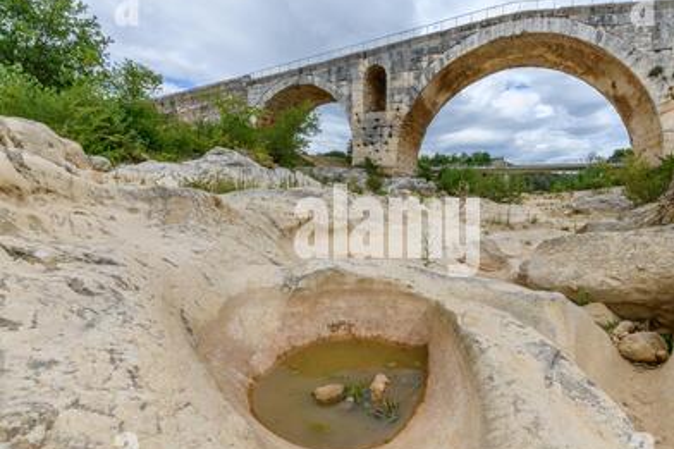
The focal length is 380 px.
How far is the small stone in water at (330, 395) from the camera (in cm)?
197.1
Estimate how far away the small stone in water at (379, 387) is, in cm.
206.2
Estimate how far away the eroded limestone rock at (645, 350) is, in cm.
256.1
